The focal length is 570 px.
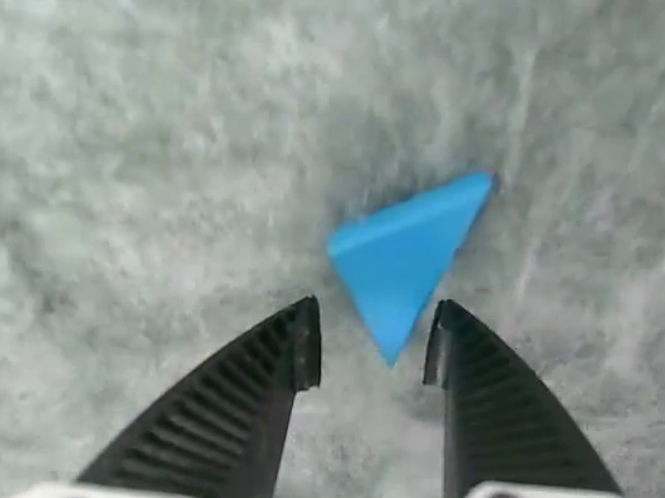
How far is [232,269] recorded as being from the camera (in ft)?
0.423

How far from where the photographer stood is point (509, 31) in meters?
0.104

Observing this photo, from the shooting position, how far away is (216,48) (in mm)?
108

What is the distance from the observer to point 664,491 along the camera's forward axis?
15.2cm

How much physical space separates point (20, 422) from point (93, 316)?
1.59 inches

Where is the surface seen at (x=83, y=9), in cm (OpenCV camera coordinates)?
(-4.6, -4.4, 10.6)

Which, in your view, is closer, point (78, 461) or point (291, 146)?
point (291, 146)

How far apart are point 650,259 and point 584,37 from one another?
5.0cm

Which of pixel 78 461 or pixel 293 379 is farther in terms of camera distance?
pixel 78 461

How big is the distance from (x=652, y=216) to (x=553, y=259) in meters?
0.022

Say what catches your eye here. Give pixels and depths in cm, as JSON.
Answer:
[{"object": "blue triangle", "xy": [406, 256], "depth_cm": 11.8}, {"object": "grey worktop", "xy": [138, 76], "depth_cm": 11.1}]

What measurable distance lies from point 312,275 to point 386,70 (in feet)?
0.155

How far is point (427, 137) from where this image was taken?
11.4 cm

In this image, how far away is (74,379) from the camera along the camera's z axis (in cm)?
14.4

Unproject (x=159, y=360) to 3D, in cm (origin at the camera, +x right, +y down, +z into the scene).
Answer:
(-4.1, 2.7, 14.1)

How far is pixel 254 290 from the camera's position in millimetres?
131

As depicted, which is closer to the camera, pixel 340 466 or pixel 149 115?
pixel 149 115

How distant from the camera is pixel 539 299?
0.423 feet
